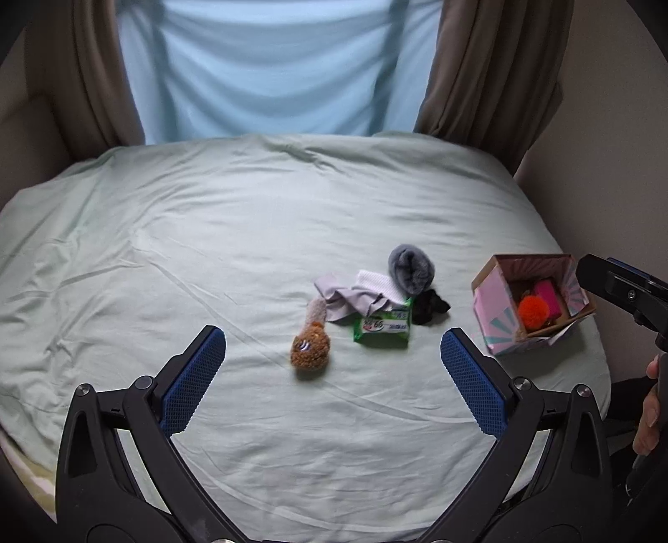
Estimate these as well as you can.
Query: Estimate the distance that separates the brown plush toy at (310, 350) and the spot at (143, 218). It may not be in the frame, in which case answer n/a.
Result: Straight line: 57.2cm.
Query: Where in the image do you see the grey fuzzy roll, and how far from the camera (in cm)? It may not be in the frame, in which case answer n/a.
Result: (411, 263), 47.2cm
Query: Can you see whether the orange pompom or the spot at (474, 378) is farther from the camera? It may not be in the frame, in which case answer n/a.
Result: It's the orange pompom.
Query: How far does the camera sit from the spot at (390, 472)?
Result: The camera is 29.0cm from the spot at (390, 472).
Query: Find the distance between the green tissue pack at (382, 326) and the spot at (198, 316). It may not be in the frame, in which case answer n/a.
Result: That's roughly 33.4cm.
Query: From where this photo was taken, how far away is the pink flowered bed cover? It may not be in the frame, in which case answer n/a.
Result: n/a
